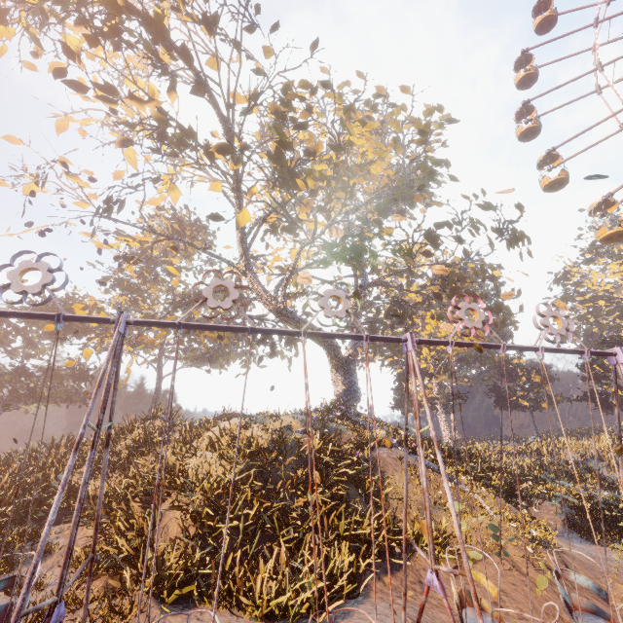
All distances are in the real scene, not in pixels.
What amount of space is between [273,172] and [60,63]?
1169cm

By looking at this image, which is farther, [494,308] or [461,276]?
[494,308]

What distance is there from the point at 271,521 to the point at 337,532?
214cm

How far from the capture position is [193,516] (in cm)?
959

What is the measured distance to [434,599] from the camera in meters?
8.74

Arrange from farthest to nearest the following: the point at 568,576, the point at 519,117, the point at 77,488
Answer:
the point at 519,117
the point at 77,488
the point at 568,576

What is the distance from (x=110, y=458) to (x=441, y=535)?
670 inches

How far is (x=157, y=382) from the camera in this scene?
1558 inches

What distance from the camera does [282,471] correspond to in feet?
36.1

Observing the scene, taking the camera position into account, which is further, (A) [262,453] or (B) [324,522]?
(A) [262,453]

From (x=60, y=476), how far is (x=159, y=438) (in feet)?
14.1

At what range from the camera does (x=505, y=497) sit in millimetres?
13805

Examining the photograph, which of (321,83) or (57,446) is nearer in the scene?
(321,83)

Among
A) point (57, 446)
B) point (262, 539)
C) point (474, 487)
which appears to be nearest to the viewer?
point (262, 539)

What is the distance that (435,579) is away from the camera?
18.0 ft

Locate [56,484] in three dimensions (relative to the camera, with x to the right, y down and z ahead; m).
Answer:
(-12.14, 8.24, 14.86)

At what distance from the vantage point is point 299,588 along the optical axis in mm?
7867

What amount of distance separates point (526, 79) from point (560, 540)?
3303cm

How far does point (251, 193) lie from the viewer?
16359mm

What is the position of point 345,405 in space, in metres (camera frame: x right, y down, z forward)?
(2.29, 6.41, 21.25)

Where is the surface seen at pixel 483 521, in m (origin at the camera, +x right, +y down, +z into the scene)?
(6.08, 7.42, 11.02)

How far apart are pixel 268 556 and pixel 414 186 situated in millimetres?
29673

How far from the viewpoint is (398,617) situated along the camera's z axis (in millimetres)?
7625
